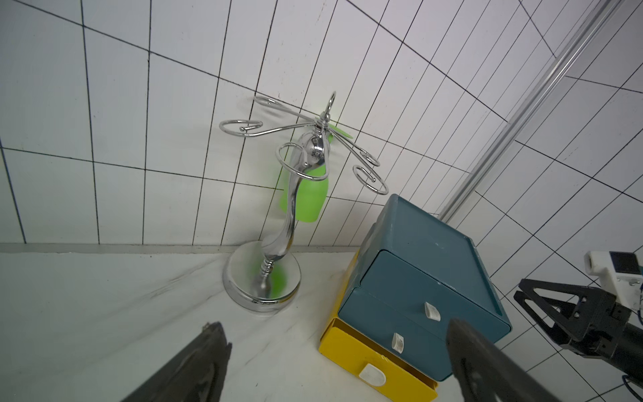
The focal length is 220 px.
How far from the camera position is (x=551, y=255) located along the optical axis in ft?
1.849

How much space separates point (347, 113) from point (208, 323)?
0.418 metres

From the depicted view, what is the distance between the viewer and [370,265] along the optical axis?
304mm

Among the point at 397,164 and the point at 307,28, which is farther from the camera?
the point at 397,164

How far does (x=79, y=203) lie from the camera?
13.65 inches

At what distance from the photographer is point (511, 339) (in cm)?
62.1

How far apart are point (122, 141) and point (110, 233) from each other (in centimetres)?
16.7

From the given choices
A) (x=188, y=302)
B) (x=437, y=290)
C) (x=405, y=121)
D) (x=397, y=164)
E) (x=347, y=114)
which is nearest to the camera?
(x=437, y=290)

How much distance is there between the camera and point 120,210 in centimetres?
37.6

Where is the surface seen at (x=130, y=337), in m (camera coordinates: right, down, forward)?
(-0.267, 0.171, 0.301)

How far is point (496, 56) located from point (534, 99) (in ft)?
0.663

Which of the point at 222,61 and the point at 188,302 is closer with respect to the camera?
the point at 222,61

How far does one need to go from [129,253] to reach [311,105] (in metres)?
0.400

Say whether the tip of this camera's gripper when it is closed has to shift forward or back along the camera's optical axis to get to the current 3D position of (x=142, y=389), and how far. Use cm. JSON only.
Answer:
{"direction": "back", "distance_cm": 3.7}

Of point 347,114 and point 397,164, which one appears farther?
point 397,164

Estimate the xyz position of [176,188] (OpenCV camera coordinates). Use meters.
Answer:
(-0.268, -0.021, 0.394)

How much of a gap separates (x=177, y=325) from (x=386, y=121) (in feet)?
1.684

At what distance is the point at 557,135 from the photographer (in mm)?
573

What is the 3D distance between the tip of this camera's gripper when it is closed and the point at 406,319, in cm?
27.1

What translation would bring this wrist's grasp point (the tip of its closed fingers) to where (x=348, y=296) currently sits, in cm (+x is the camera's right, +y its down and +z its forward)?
(2.8, 8.5, 24.7)

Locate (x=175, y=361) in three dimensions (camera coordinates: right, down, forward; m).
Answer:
(-0.046, 0.045, 0.067)

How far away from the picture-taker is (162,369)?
0.065m

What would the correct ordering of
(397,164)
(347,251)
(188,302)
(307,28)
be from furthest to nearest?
1. (347,251)
2. (397,164)
3. (188,302)
4. (307,28)

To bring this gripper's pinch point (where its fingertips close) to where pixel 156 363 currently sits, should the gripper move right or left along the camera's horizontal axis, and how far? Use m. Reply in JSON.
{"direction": "left", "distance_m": 0.225}

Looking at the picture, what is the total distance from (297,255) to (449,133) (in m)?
0.490

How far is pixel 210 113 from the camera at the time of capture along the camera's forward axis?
348mm

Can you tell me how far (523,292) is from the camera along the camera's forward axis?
1.003 ft
